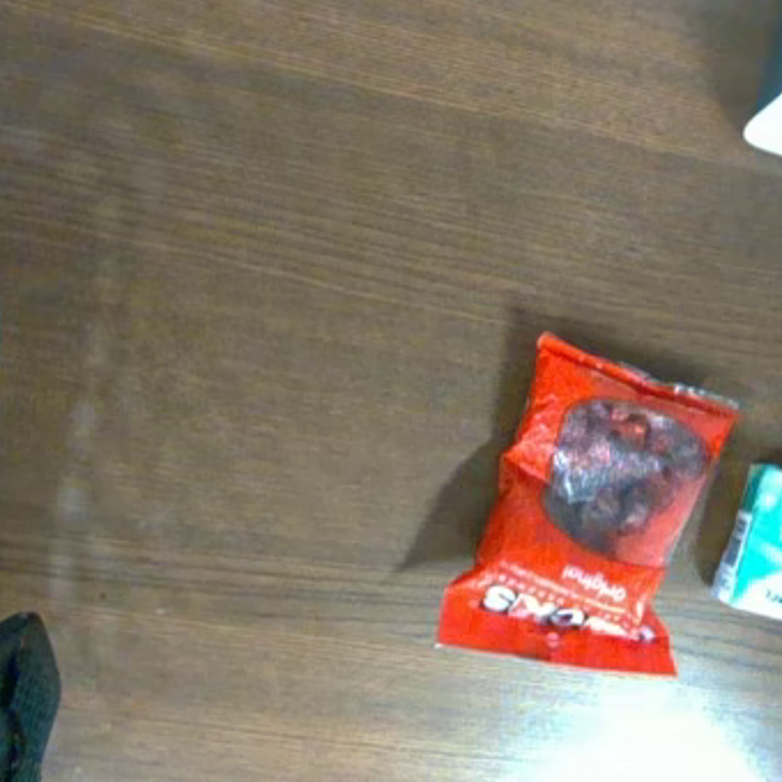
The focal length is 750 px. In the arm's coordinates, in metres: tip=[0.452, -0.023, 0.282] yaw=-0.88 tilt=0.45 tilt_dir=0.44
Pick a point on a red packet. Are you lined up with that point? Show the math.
Red packet: at (622, 433)
Going straight down, the gripper lands at: (359, 443)
Gap right in the picture ≈ 0.129 m
Gap up in the picture ≈ 0.008 m
Picture right, in the arm's axes = (cos(yaw), sin(yaw)) = (cos(-0.88), sin(-0.88)) = (0.637, -0.771)
Picture up, in the arm's axes = (-sin(yaw), cos(yaw)) = (0.771, 0.637)
Move = gap right * picture right + gap up * picture up = 0.129 * (0.637, -0.771) + 0.008 * (0.771, 0.637) = (0.088, -0.094) m
Goal = tip + move = (0.452, -0.023) + (0.088, -0.094) = (0.540, -0.117) m
Length of the move = sqrt(0.088^2 + (-0.094)^2) = 0.129 m
Lined up (within 0.02 m)? 0.129 >= 0.02, so no
